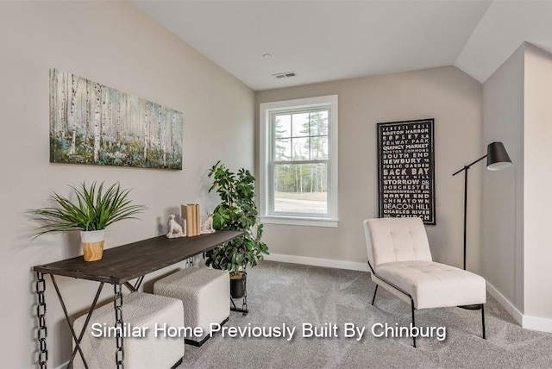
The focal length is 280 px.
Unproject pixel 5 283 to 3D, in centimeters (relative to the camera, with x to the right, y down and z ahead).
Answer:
(-138, 50, 144)

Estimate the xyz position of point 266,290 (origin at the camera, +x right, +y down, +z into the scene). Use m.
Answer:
(-0.10, 1.12, 2.98)

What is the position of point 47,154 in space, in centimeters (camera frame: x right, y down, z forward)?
(-133, -17, 163)

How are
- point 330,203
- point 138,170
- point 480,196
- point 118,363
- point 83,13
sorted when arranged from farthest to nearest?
1. point 330,203
2. point 480,196
3. point 138,170
4. point 83,13
5. point 118,363

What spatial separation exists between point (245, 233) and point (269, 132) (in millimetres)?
1995

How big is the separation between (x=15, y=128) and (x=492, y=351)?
3.24 meters

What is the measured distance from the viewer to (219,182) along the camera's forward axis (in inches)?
113

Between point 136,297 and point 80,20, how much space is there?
185cm

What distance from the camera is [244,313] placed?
249cm

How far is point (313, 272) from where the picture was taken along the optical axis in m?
3.59

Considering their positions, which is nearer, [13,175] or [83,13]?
[13,175]

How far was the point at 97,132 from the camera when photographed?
6.20 feet

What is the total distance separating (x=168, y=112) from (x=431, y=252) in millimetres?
3283

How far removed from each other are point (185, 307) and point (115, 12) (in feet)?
7.24

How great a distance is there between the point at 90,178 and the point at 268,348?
169 cm

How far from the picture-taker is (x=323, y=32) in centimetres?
255

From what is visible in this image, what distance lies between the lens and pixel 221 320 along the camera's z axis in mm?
2248

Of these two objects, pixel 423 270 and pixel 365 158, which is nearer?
pixel 423 270

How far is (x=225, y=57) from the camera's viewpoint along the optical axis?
3082 millimetres

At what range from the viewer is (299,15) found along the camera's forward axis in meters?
2.31

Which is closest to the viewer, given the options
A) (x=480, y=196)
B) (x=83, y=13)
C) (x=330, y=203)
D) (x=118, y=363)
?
(x=118, y=363)

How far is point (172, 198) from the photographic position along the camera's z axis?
2607 mm

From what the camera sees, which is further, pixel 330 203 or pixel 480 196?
pixel 330 203
